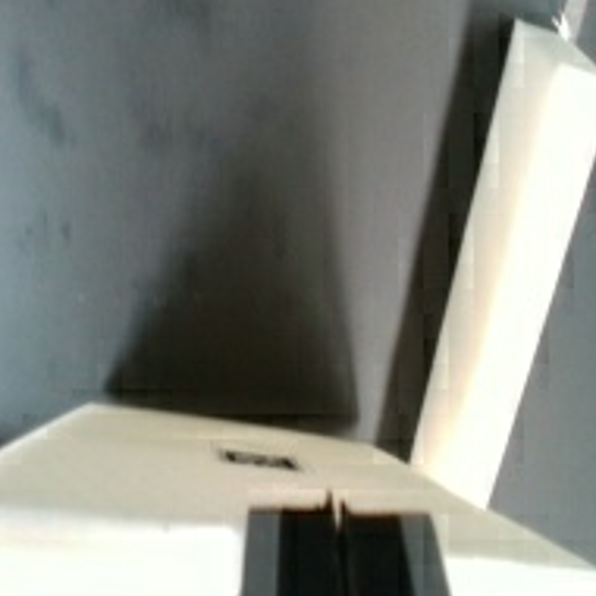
### Find which of the spot at (x=39, y=64) and the spot at (x=516, y=421) lies farther from the camera.
spot at (x=516, y=421)

### Depth to the spot at (x=575, y=472), please. Measure in m. Round it.
0.26

### Estimate how far from the lens the long white slab @ (x=512, y=252) is. Measure in m. Round it.
0.17

